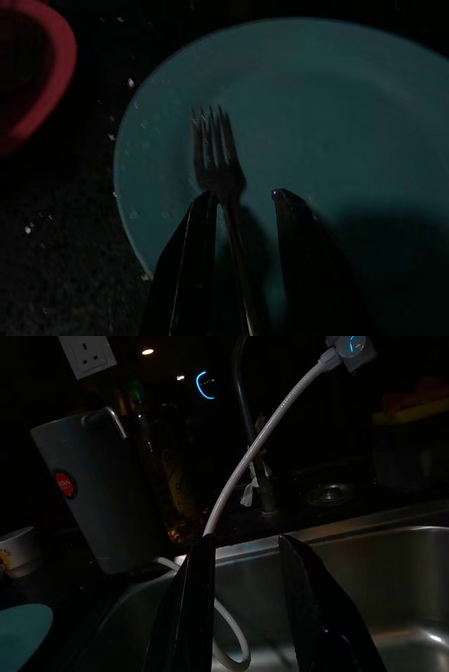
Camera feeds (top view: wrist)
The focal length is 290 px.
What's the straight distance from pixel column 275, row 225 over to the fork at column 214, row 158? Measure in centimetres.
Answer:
About 4.5 cm.
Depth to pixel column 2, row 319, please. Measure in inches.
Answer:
About 4.9 in.
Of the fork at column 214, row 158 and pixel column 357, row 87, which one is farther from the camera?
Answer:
Pixel column 357, row 87.
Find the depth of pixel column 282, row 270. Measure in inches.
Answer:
About 3.4 in.
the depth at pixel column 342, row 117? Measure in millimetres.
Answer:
About 170 mm.
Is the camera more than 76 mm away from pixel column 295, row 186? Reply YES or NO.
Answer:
YES.
